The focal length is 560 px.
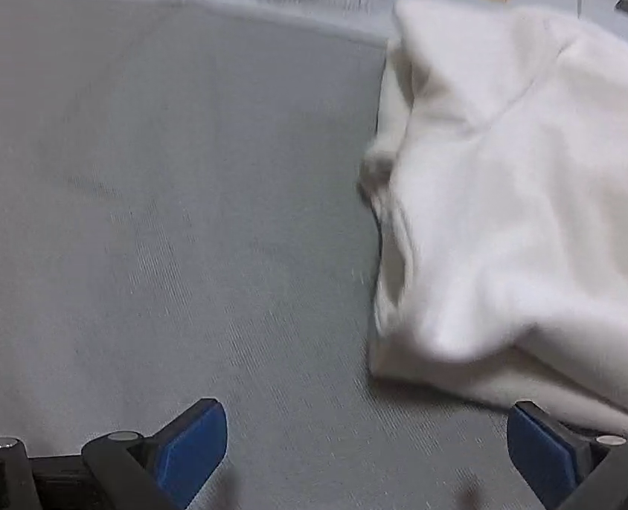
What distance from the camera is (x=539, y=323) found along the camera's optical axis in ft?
0.661

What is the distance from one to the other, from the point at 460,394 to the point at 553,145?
0.431 feet

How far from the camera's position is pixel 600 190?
0.773 ft

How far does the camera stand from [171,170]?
29.5 centimetres

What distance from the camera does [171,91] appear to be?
13.33 inches

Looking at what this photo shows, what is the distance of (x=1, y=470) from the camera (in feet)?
0.276

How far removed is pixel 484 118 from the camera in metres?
0.250

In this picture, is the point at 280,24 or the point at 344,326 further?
the point at 280,24

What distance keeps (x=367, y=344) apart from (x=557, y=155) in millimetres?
130

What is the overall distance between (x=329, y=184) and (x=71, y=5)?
0.316 metres

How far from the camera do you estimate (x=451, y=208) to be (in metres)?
0.230

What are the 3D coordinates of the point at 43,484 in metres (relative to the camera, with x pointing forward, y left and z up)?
(0.089, 0.052, -0.042)

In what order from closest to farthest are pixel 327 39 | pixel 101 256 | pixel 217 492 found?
pixel 217 492, pixel 101 256, pixel 327 39

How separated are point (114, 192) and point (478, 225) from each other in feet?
0.615

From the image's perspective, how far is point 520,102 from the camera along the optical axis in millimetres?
266

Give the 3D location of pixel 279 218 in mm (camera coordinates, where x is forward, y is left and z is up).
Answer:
(275, 17, 18)

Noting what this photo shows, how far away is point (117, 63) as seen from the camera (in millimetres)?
360

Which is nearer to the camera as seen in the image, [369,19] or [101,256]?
[101,256]

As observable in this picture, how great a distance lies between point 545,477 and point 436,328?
0.304 ft

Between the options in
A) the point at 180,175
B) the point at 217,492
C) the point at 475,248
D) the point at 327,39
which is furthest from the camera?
the point at 327,39

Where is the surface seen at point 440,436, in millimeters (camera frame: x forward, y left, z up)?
(207, -49, -72)

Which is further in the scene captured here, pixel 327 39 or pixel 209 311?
pixel 327 39

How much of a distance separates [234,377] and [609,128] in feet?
0.737
